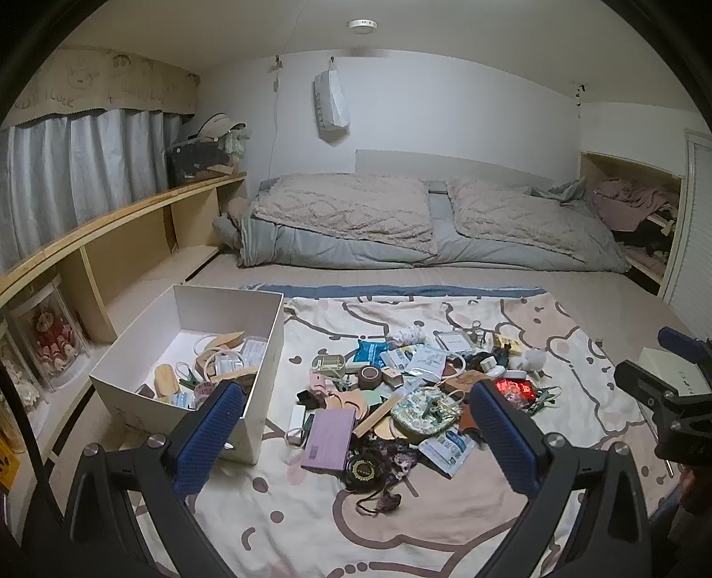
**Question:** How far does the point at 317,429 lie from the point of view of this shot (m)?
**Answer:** Depth: 0.363 meters.

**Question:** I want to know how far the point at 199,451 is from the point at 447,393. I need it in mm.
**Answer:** My estimate is 447 millimeters.

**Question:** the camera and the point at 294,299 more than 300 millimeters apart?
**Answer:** Yes.

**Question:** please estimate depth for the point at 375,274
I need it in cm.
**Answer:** The depth is 92.5 centimeters.

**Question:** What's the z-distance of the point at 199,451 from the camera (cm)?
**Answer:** 7.2 centimeters from the camera.

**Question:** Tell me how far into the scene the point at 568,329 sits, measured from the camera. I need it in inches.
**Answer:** Close to 22.6 inches.

